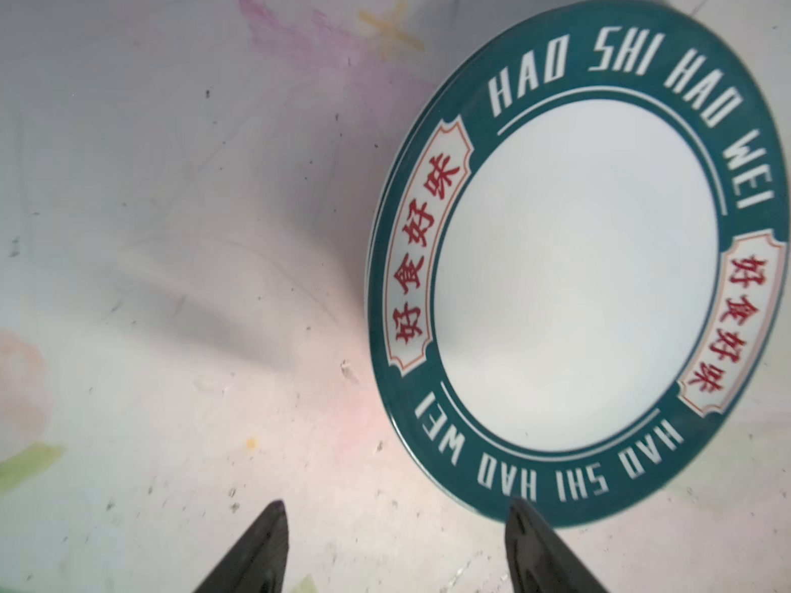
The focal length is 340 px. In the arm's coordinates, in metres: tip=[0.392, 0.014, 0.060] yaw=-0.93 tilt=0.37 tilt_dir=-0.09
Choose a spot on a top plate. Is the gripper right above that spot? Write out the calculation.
Top plate: at (577, 259)
Spot straight below the gripper: (361, 425)
Error right in the picture ≈ 0.091 m
Error up in the picture ≈ 0.063 m
Picture right, in the arm's axes = (cos(yaw), sin(yaw)) = (cos(-0.93), sin(-0.93)) = (0.598, -0.802)
Picture up, in the arm's axes = (-sin(yaw), cos(yaw)) = (0.802, 0.598)
Move = error right × picture right + error up × picture up = 0.091 × (0.598, -0.802) + 0.063 × (0.802, 0.598) = (0.105, -0.035) m
New position = tip + move = (0.392, 0.014) + (0.105, -0.035) = (0.497, -0.021) m
Distance to move = √(0.105² + (-0.035)²) = 0.111 m
Lined up (within 0.02 m)? 0.111 ≥ 0.02, so no
